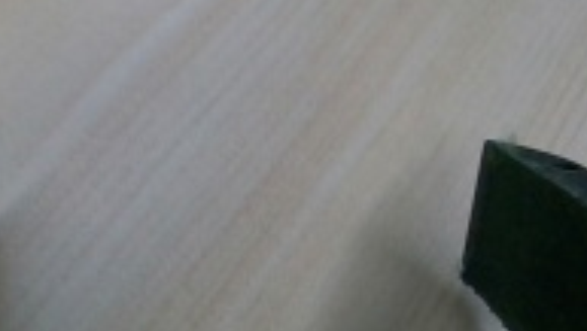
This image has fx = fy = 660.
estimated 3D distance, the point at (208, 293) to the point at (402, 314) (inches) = 1.2
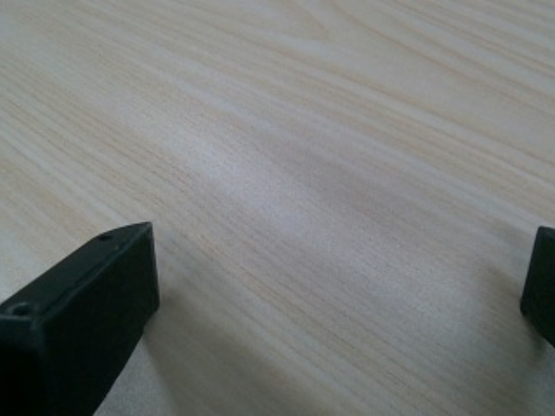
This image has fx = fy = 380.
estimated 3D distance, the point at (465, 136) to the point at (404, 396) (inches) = 3.2
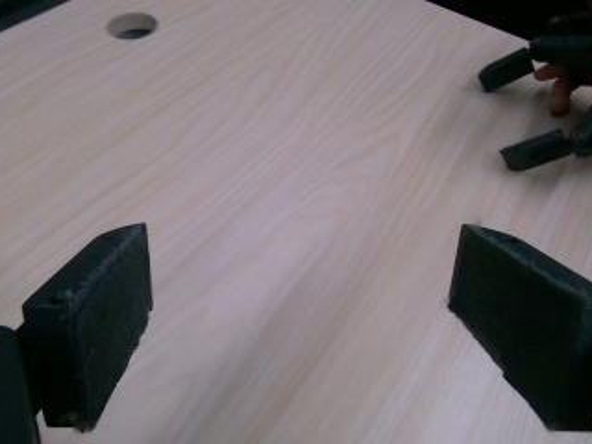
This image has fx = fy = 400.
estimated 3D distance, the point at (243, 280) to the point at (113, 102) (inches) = 7.8
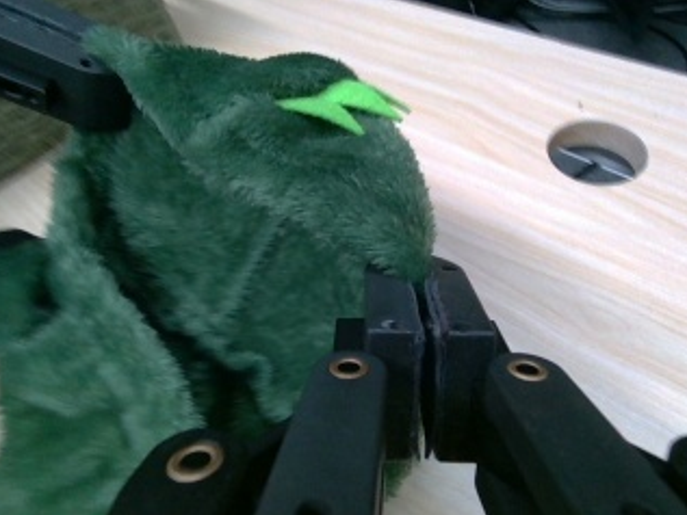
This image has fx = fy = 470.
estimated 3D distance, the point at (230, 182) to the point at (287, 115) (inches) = 0.7
